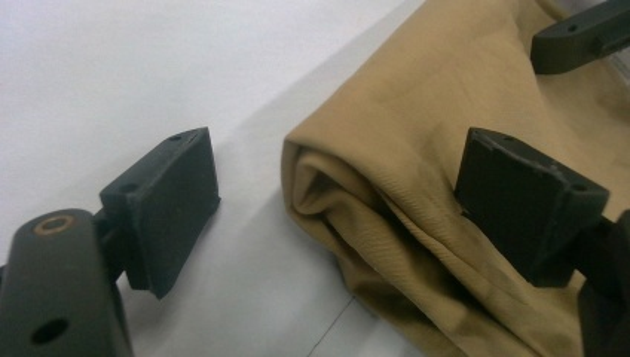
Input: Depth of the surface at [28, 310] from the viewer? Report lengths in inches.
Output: 1.7
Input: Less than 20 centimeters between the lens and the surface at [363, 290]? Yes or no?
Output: yes
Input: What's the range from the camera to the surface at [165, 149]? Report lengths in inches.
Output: 2.9
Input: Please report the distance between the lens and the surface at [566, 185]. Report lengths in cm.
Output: 6.1
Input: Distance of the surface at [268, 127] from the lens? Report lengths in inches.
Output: 4.5
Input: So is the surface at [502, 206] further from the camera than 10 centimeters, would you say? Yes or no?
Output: no
